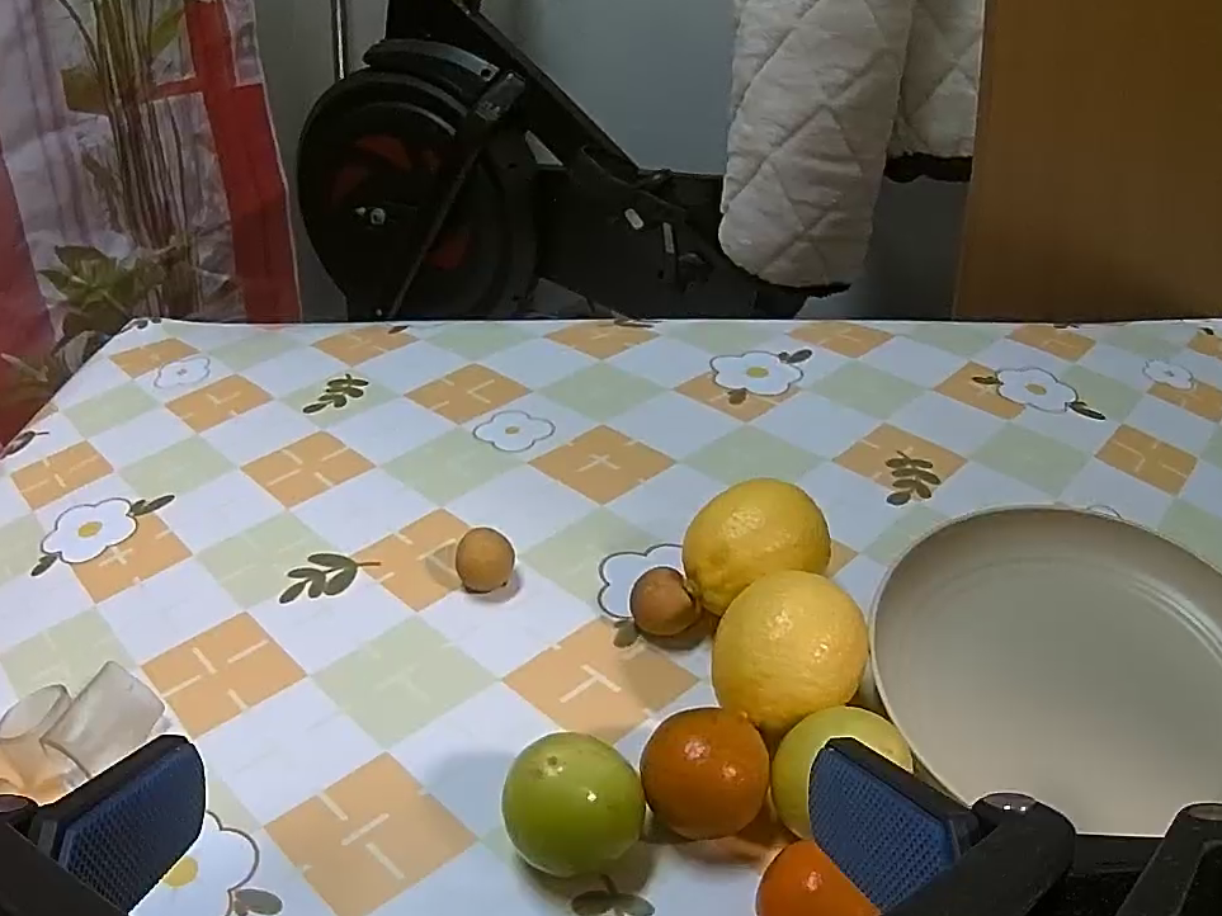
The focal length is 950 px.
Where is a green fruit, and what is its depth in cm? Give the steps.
Pixel: (571, 789)
Edges: (502, 816), (641, 791)
Apparent size = sqrt((641 - 502)^2 + (816 - 791)^2) = 141 px
True size ≈ 4.4 cm
Distance = focal length * true size / apparent size = 950 * 4.4 / 141 = 29.6 cm
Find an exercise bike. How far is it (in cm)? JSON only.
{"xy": [458, 176], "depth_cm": 130.2}
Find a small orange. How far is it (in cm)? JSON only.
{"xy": [811, 910], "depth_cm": 25.2}
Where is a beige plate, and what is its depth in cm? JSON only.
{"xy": [1065, 659], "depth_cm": 34.3}
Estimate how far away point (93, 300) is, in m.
1.015
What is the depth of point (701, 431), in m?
0.507
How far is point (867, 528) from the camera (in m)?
0.431
